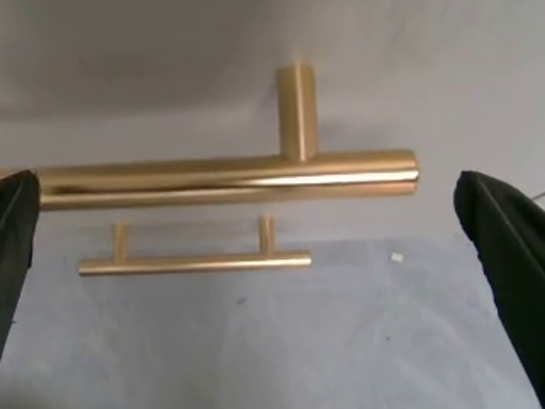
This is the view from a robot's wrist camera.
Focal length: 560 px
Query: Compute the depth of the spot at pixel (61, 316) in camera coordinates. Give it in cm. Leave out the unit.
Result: 50.4
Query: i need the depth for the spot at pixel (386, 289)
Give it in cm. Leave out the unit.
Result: 50.6
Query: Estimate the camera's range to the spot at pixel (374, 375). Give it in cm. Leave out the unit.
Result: 49.3
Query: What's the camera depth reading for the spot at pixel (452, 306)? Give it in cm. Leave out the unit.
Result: 50.3
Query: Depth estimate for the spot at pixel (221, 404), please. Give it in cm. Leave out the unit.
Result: 49.3
